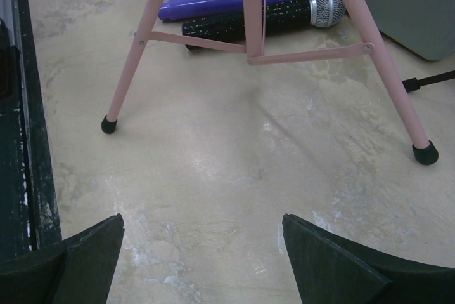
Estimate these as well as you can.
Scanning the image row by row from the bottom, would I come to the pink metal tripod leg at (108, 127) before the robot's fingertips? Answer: no
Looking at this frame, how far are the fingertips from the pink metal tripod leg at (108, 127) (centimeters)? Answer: 28 cm
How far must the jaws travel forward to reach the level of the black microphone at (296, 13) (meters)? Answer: 0.33 m
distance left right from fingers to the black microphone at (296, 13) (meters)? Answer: 0.13 m right
